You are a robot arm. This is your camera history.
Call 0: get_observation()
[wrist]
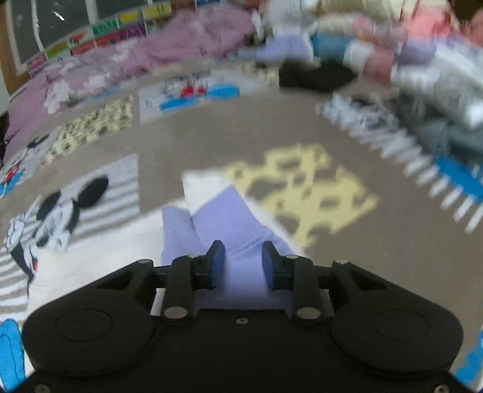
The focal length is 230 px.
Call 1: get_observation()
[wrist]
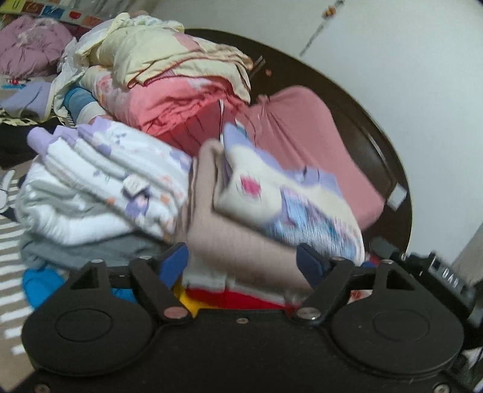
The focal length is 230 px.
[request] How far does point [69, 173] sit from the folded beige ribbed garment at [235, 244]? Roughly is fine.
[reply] 21 cm
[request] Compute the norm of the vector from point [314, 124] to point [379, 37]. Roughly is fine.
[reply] 57 cm
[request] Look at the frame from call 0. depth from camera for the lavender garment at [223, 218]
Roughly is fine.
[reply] 17 cm
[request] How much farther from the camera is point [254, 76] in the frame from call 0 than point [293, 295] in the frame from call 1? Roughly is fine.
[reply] 26 cm
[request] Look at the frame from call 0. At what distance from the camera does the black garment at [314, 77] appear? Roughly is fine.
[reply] 41 cm
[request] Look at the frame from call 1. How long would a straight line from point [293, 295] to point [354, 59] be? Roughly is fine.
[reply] 93 cm
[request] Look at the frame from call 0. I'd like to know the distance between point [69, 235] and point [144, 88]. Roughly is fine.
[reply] 61 cm
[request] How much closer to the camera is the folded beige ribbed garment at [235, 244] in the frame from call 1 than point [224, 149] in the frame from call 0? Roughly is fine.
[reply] 9 cm
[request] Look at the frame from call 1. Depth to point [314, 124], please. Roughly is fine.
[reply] 70 cm
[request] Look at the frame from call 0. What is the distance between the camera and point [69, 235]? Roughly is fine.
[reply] 20 cm
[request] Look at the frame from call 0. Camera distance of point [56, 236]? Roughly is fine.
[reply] 20 cm
